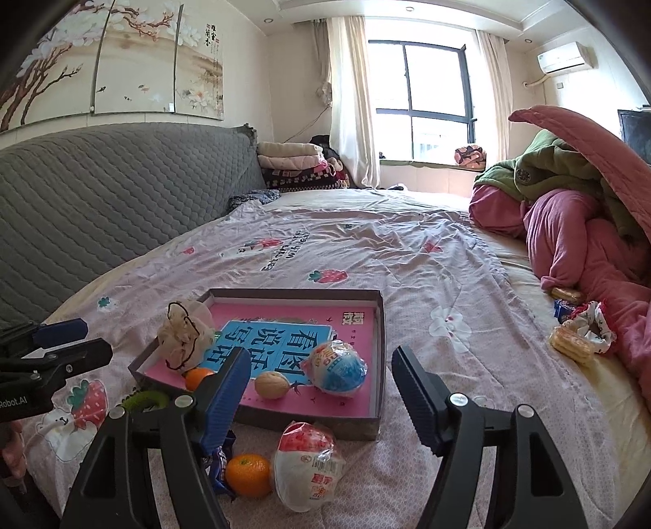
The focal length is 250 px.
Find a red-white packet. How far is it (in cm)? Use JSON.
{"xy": [307, 470], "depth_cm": 12.8}
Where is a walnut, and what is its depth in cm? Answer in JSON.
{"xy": [271, 385], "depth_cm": 22.5}
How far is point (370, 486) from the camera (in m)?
0.15
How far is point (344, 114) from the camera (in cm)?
218.2
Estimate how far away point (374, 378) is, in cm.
24.9
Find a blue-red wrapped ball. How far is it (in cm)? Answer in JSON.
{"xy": [337, 368], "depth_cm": 21.0}
